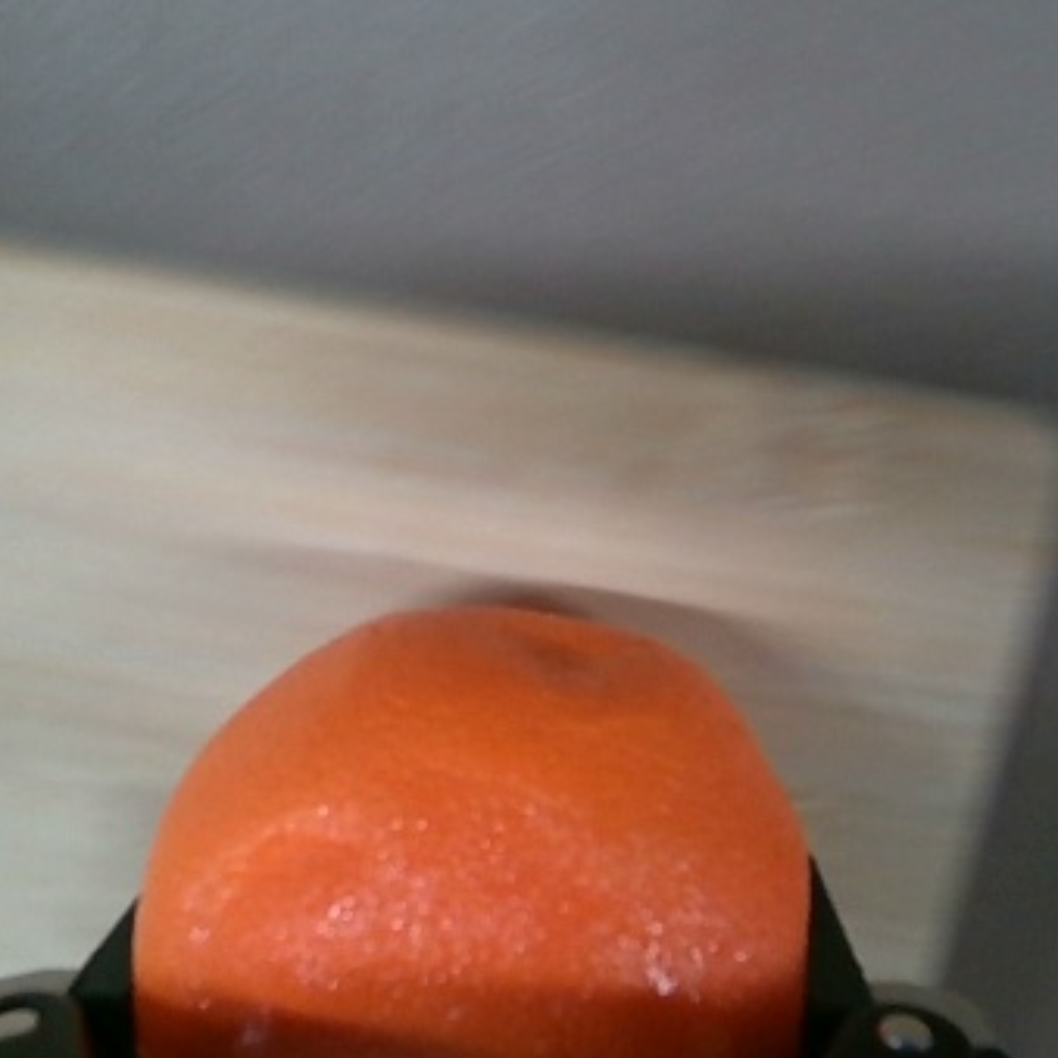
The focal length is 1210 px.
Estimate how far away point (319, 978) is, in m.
0.108
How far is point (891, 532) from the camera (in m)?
0.159
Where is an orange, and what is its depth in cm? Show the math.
Position in the image: (472, 919)
Endpoints: (138, 915), (806, 915)
Size in pixels = 806 - 138 = 668 px
True size: about 6.5 cm
Depth = focal length * true size / size in pixels = 1210 * 6.5 / 668 = 11.8 cm
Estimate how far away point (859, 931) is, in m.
0.173
